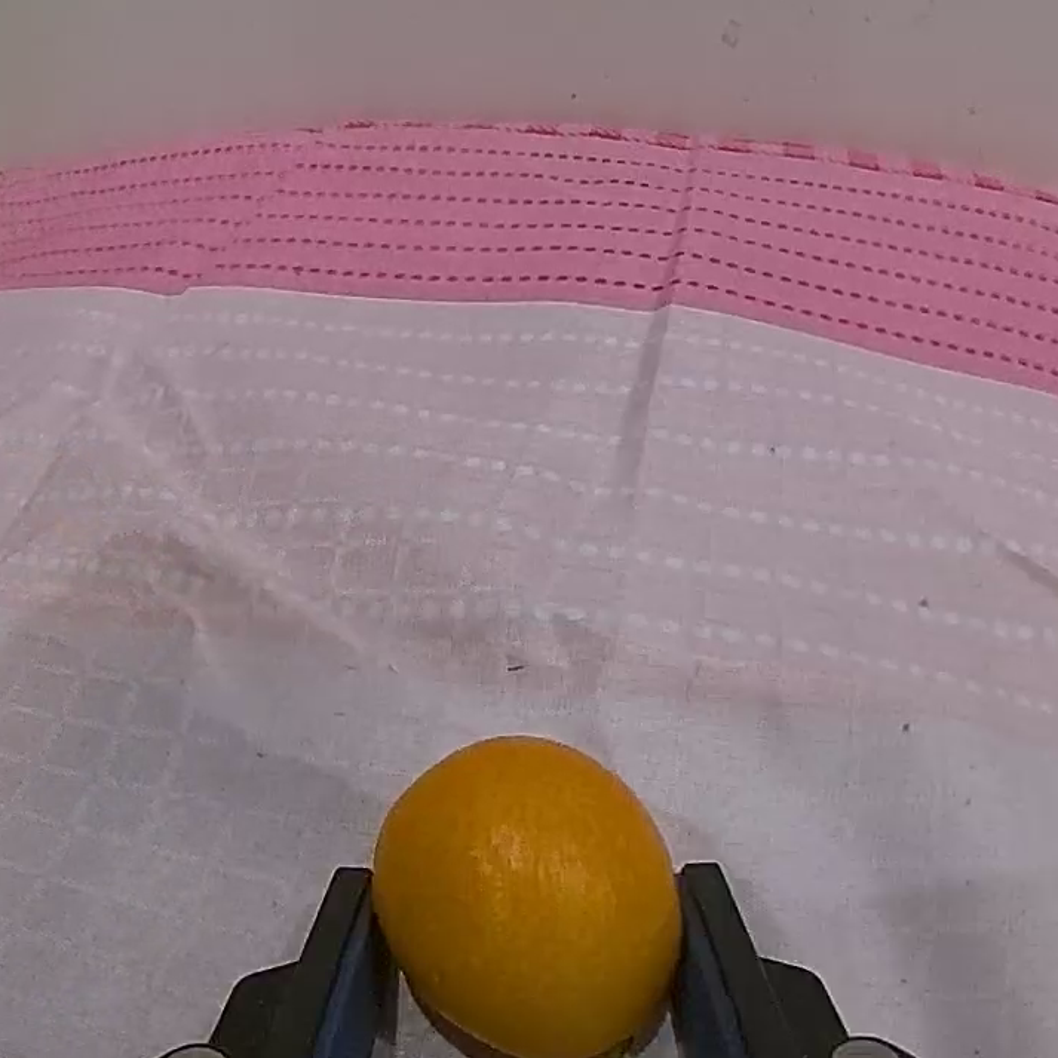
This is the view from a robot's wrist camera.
[INFO] width of the orange at (x=526, y=897): 35 mm.
[INFO] lens-to-orange at (x=526, y=897) distance: 98 mm.
